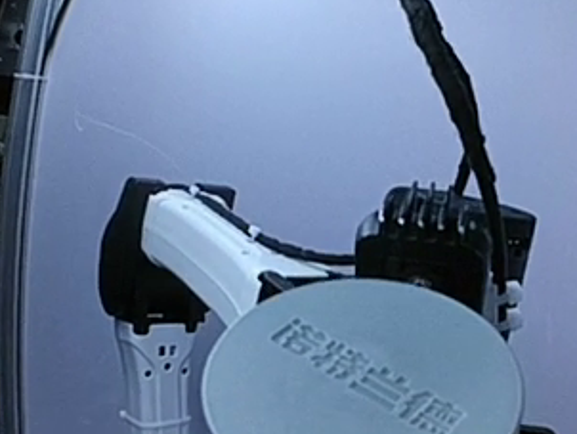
[INFO] depth reading for point (125, 50) (mm): 723
[INFO] depth at point (323, 69) (mm): 712
[INFO] point (291, 356) depth (from camera) (mm): 104
[INFO] point (299, 48) camera depth (mm): 711
